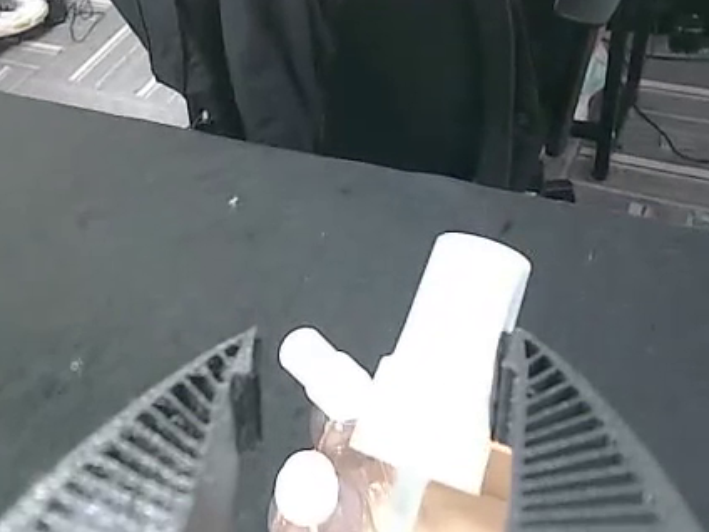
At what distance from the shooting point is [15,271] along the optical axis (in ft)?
1.655

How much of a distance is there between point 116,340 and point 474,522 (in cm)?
23.2

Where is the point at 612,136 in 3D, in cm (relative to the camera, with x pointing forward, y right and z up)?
(123.6, 41.9, 21.1)

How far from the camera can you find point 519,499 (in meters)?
0.093

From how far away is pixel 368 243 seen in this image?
18.51 inches

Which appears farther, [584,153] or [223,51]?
[584,153]

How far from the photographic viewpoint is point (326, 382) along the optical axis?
0.951 feet

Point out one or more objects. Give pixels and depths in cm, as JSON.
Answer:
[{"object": "chair", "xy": [422, 7], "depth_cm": 57.0}]

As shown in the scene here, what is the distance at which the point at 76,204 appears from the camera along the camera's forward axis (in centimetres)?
53.1

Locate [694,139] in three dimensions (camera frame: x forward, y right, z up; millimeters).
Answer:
(1311, 581, 217)

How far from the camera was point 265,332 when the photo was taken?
1.462 feet

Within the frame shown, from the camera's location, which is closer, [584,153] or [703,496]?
[703,496]

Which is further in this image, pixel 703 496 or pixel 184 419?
pixel 703 496

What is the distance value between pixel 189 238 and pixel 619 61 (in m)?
0.889

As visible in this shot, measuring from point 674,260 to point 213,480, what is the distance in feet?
1.266

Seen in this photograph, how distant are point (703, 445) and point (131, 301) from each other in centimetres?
32.7

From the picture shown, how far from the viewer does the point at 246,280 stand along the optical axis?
468 mm

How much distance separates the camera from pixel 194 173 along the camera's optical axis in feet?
1.738
